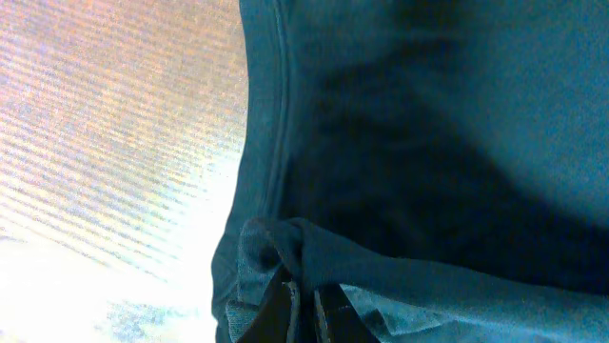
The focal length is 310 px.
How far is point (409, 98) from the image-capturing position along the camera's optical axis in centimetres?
16.2

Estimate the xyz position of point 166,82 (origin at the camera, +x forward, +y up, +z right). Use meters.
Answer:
(0.168, 0.049, -0.077)

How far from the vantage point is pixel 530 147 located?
6.33 inches

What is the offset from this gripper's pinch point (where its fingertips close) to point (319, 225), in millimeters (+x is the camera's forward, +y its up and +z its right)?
(75, 5, 8)

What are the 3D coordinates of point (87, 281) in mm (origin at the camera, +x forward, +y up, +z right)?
(188, -67, -135)

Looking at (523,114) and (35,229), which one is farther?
(35,229)

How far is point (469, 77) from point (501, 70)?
16 mm

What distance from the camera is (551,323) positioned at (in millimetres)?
158

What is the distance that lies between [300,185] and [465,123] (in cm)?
9.4

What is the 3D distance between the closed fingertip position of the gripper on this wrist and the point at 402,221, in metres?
0.09

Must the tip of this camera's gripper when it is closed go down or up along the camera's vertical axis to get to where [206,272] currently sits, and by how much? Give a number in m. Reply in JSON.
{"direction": "down", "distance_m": 0.026}

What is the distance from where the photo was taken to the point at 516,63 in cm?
15.6

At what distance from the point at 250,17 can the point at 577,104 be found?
0.569 feet

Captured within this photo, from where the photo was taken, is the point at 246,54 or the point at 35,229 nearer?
the point at 246,54

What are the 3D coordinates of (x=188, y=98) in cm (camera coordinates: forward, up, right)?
(16.9, 4.0, -6.5)

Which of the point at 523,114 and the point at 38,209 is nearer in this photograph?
the point at 523,114

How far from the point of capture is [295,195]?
0.558 ft

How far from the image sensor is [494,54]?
0.16 meters

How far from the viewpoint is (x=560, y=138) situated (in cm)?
15.9

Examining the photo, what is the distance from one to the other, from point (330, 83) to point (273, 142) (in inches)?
1.71

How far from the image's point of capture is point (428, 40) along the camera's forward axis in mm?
157

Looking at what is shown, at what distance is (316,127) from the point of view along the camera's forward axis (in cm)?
16.6

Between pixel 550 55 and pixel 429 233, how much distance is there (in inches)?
4.29

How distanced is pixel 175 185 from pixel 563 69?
21.4 cm

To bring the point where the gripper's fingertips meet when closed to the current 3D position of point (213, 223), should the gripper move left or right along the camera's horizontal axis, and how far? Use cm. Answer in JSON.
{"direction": "left", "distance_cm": 5.3}
